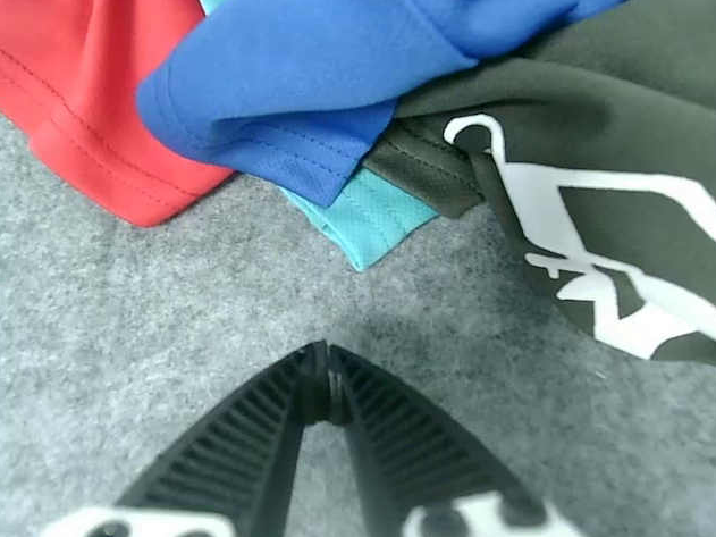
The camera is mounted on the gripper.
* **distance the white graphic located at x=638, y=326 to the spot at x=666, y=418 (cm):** 3
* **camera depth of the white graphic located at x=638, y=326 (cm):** 14
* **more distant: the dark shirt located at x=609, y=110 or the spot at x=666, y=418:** spot at x=666, y=418
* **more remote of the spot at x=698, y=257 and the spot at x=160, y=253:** spot at x=160, y=253
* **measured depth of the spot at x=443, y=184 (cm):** 16
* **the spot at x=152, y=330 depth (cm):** 16
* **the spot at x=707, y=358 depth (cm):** 13
